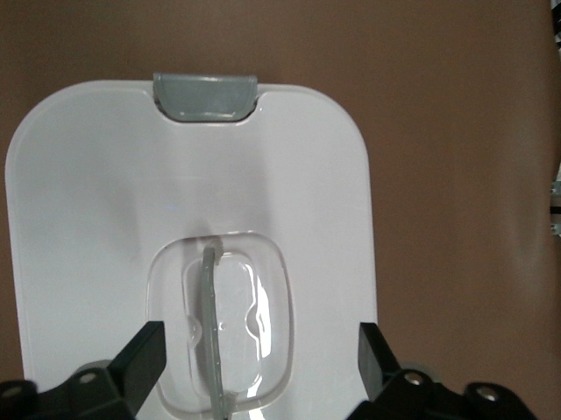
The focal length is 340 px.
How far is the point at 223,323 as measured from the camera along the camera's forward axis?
0.758 ft

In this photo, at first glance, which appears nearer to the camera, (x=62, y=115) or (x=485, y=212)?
(x=62, y=115)

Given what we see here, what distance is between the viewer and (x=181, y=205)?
0.717ft

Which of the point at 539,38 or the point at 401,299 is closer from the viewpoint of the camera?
the point at 401,299

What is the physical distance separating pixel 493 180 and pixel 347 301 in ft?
1.15

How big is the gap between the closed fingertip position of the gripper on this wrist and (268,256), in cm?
7.9

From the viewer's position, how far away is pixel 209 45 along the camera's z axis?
0.37 meters

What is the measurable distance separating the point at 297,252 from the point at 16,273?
172 mm

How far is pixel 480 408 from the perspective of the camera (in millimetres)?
91

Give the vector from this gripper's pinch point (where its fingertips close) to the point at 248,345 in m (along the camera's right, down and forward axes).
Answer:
(-0.014, 0.030, 0.072)

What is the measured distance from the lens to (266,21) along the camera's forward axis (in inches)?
15.10

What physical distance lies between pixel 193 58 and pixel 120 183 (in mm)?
216

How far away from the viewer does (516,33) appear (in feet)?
1.56

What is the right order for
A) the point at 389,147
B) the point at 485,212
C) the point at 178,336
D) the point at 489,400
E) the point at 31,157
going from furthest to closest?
the point at 485,212
the point at 389,147
the point at 178,336
the point at 31,157
the point at 489,400

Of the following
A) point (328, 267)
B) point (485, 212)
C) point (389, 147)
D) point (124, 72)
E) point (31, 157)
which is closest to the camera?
point (31, 157)

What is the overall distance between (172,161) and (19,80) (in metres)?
0.23

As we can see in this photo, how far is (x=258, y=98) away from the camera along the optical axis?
22.6cm

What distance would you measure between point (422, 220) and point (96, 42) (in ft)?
1.41

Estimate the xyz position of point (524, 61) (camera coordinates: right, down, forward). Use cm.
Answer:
(34.5, -21.8, 48.1)

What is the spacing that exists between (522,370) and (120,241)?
585mm

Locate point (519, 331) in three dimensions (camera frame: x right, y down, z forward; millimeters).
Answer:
(349, 174, 497)

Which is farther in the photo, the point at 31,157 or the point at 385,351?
the point at 31,157

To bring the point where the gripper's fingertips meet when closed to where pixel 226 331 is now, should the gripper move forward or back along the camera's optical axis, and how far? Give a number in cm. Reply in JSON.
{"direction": "forward", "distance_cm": 6.8}

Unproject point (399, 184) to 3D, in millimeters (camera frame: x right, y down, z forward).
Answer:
(149, -38, 435)

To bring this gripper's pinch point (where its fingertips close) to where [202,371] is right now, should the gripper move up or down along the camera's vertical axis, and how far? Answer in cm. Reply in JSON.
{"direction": "down", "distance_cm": 4.4}

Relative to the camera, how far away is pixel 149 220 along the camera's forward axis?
21.4 centimetres

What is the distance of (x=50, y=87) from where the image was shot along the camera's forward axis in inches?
13.02
